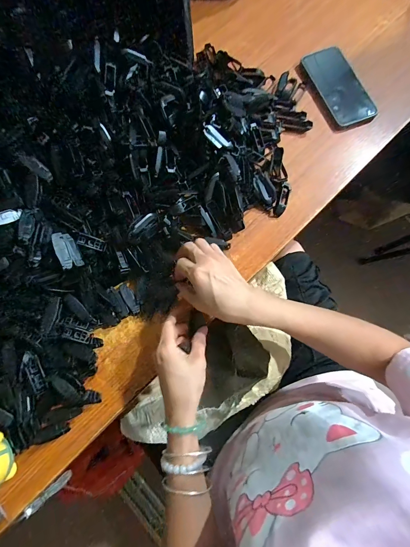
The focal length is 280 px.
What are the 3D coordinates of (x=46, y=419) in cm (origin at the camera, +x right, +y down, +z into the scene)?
(-21.0, 19.3, 36.7)

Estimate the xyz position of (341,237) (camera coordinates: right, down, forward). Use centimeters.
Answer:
(52.6, -13.8, 107.0)

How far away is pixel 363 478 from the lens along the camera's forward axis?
0.645 feet

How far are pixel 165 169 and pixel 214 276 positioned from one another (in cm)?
20.8

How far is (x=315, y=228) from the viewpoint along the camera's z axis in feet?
3.779

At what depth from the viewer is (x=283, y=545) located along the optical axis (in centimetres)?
19.2

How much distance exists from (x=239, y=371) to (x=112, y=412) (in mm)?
233

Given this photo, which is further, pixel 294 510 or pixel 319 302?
pixel 319 302

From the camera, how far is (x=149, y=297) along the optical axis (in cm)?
41.4

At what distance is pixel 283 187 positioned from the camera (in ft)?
1.484

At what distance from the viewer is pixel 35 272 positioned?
368 millimetres

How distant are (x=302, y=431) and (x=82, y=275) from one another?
1.089 feet

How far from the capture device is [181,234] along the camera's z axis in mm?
428

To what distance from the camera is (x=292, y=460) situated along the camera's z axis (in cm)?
26.7

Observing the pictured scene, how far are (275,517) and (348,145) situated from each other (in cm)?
52.2

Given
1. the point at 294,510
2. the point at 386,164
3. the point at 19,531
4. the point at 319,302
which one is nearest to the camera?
the point at 294,510

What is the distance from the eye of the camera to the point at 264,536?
21.1 cm

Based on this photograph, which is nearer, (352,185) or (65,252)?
(65,252)

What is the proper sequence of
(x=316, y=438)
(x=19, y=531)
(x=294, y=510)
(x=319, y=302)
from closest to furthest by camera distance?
(x=294, y=510)
(x=316, y=438)
(x=319, y=302)
(x=19, y=531)

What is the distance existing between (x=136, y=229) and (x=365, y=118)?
17.03 inches

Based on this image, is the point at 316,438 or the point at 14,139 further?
the point at 14,139

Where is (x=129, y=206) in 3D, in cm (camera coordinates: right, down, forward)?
(-11.6, -10.3, 42.1)

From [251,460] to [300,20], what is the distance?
78.7cm
